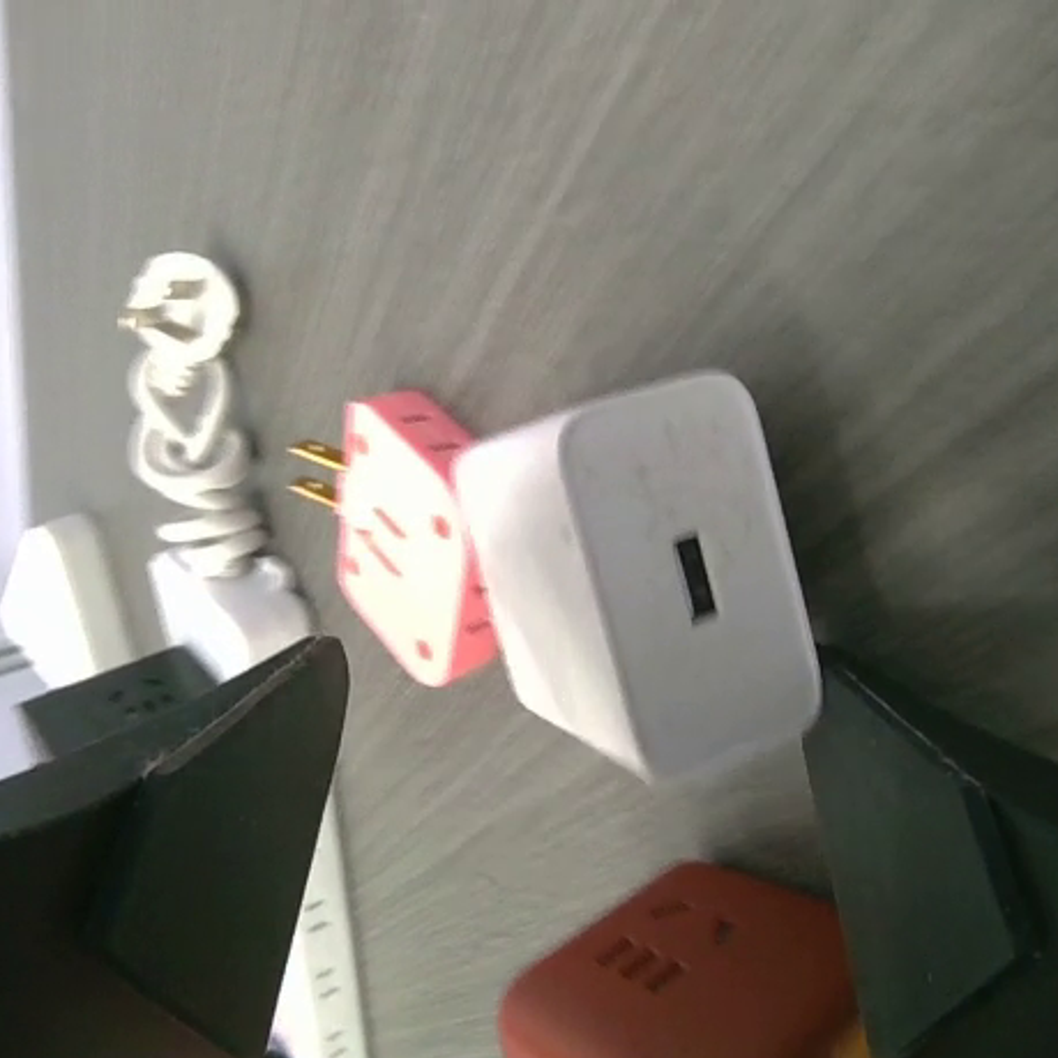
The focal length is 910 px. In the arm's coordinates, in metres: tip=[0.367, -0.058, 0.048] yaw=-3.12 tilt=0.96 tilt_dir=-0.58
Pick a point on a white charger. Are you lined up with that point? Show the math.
White charger: at (639, 577)
Where the gripper would land if lowered straight down: (567, 661)
Error right in the image ≈ 0.024 m
Error up in the image ≈ 0.025 m
Image right, in the arm's axes = (cos(yaw), sin(yaw)) = (cos(-3.12), sin(-3.12)) = (-1.000, -0.022)
Image up, in the arm's axes = (-sin(yaw), cos(yaw)) = (0.022, -1.000)
Move = error right × image right + error up × image up = 0.024 × (-1.000, -0.022) + 0.025 × (0.022, -1.000) = (-0.023, -0.026) m
Target = tip + move = (0.367, -0.058) + (-0.023, -0.026) = (0.344, -0.084) m
Distance to move = √((-0.023)² + (-0.026)²) = 0.035 m
Lined up (within 0.02 m)? 0.035 ≥ 0.02, so no
